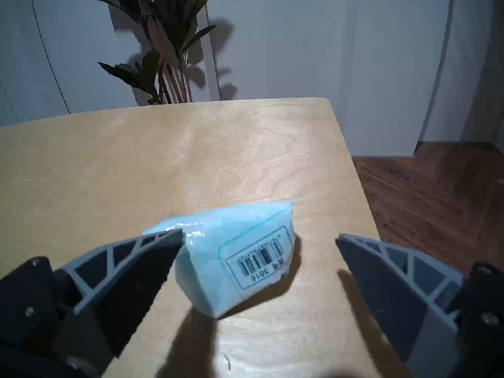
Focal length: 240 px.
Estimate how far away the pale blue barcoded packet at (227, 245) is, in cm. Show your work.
Actual size ≈ 7.5 cm
Endpoints: (175, 277), (292, 206)
Size in the image = √((292 - 175)² + (277 - 206)²) = 137 px
Depth = focal length · actual size / size in the image = 240 · 7.5 / 137 = 13.1 cm
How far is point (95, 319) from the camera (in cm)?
5.8
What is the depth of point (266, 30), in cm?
130.1
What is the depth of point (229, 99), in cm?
157.3
